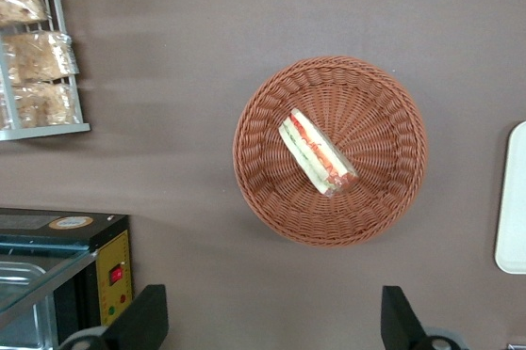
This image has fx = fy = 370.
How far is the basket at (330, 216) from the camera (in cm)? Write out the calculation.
Real size ≈ 29.1 cm
Edges: (233, 151), (426, 151)
Size in pixels = 426 − 233 = 193 px
Depth = focal length × real size ÷ size in pixels = 370 × 29.1 ÷ 193 = 55.8 cm
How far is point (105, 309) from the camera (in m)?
0.57
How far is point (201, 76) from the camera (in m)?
0.59
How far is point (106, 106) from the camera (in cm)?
60.7
